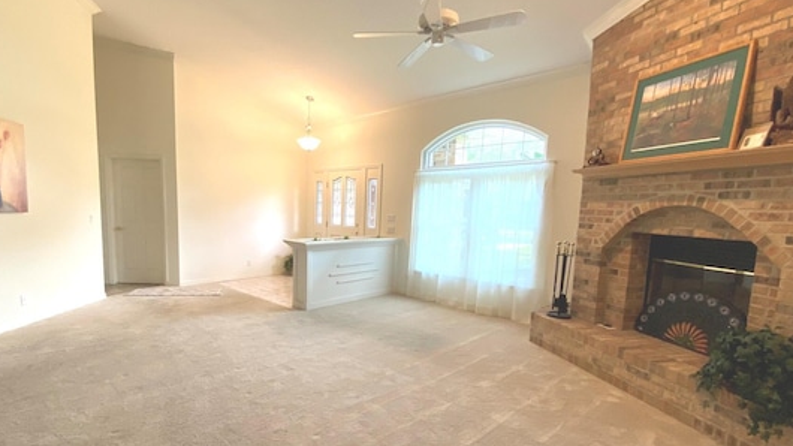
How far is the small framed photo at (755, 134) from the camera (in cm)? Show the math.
Endpoints: (738, 148), (772, 122)
Actual size ≈ 26.2 cm
Apparent size = sqrt((772 - 738)^2 + (148 - 122)^2) = 43 px
Focal length ≈ 390 px
Depth = focal length * actual size / apparent size = 390 * 26.2 / 43 = 237.6 cm
